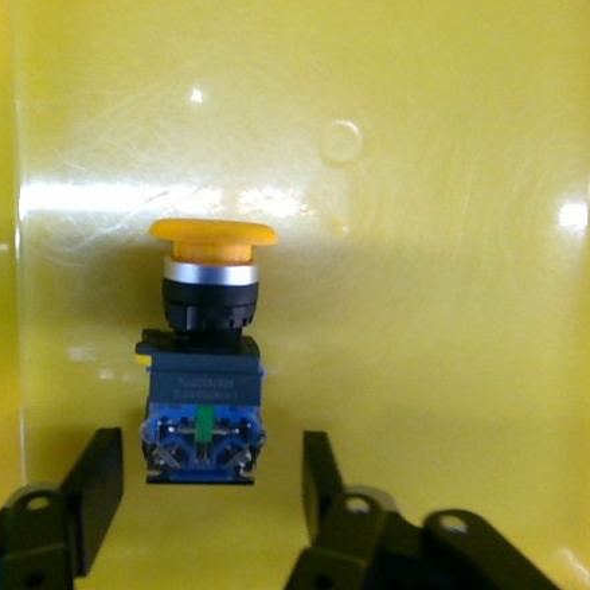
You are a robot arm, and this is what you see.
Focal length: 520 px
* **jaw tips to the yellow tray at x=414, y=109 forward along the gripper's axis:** 1.2 inches
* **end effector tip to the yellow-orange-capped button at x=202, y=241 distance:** 2.7 inches
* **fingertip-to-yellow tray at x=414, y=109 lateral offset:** 2.7 inches to the right
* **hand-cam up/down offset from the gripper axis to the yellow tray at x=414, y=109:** 4.5 inches up
